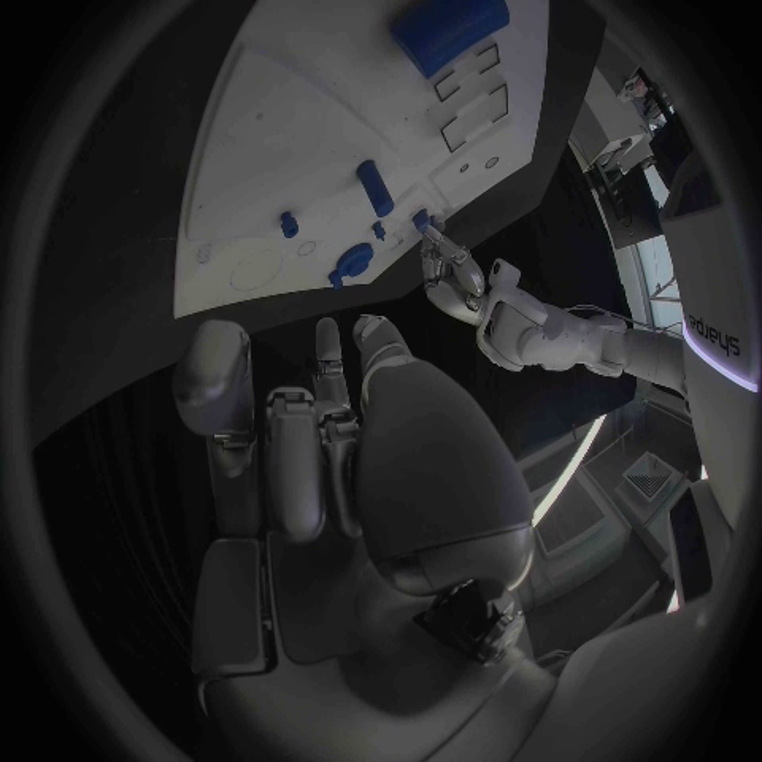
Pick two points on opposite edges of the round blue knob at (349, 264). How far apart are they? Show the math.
True size ≈ 7.2 cm
Opposite edges: (329, 276), (372, 251)
Apparent size = sqrt((372 - 329)^2 + (276 - 251)^2) = 50 px
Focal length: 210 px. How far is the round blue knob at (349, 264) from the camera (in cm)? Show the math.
Distance from the camera = focal length * true size / apparent size = 210 * 7.2 / 50 = 30.2 cm
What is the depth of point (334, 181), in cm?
14.1
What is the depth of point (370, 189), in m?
0.142
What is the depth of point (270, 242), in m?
0.177
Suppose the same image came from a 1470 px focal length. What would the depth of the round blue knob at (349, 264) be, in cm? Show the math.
Distance from the camera = focal length * true size / apparent size = 1470 * 7.2 / 50 = 211.7 cm
